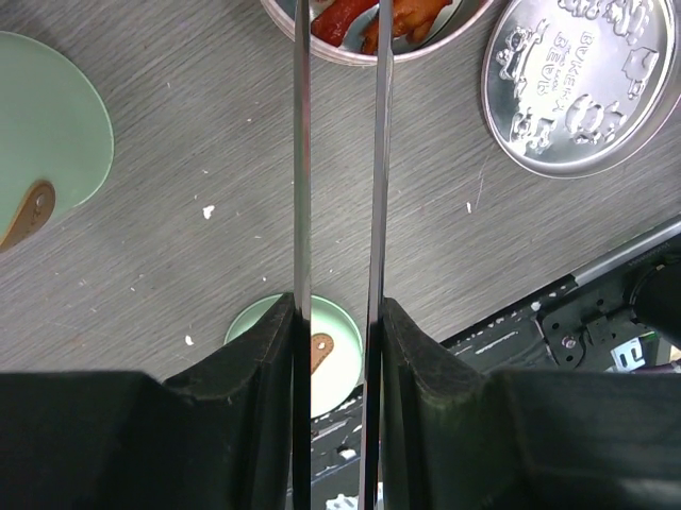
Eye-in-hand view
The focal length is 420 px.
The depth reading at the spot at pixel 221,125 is 264 millimetres.
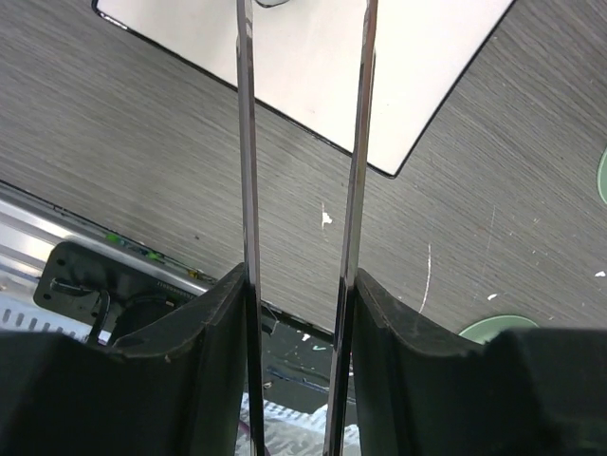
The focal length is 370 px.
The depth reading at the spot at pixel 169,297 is 321 millimetres.
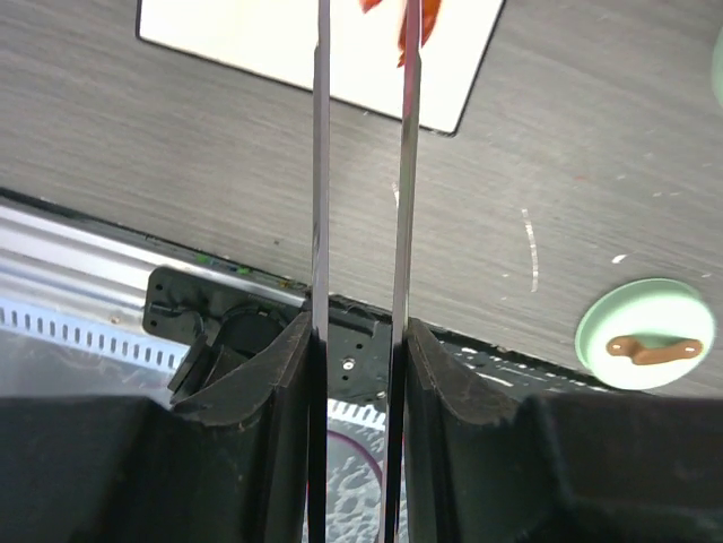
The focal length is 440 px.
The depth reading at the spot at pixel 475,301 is 387 millimetres.
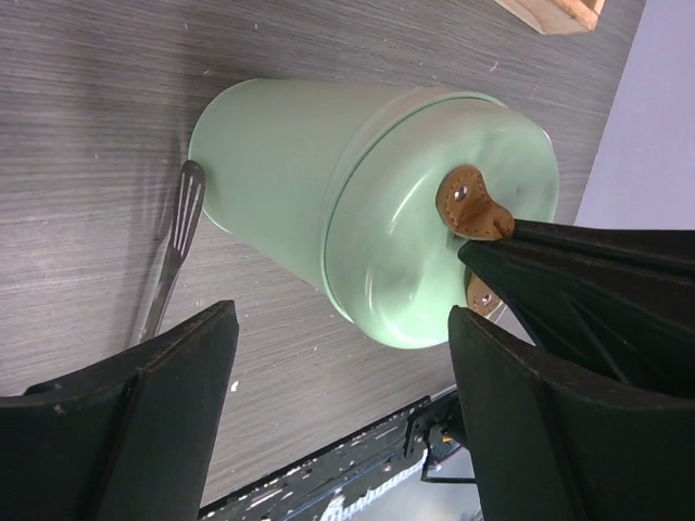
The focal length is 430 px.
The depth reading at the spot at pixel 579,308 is 133 millimetres.
